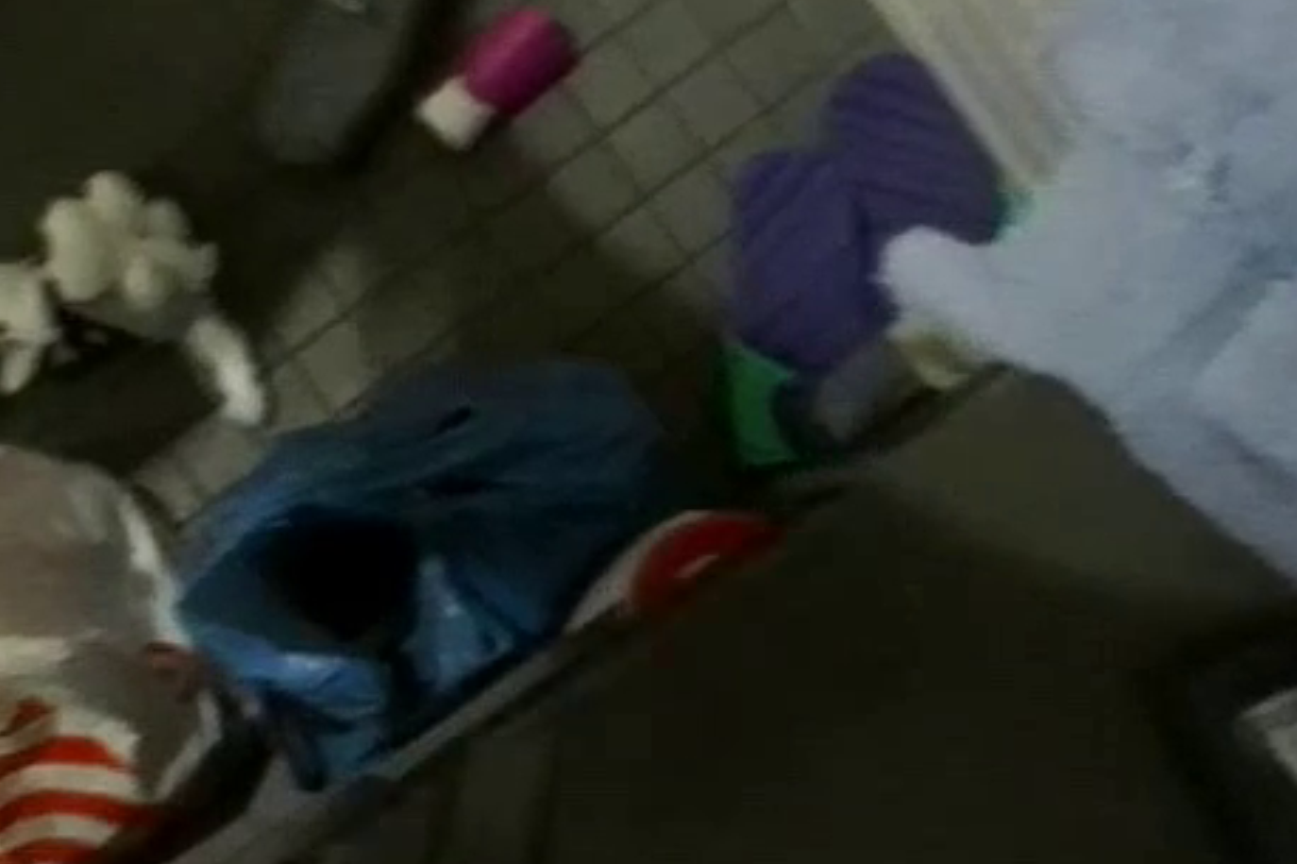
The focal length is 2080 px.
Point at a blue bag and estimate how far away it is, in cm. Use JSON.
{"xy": [395, 553], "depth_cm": 122.0}
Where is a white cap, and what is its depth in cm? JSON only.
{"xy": [460, 114], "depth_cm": 137.4}
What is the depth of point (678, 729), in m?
0.46
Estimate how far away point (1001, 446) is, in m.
0.46
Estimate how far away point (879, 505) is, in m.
0.46
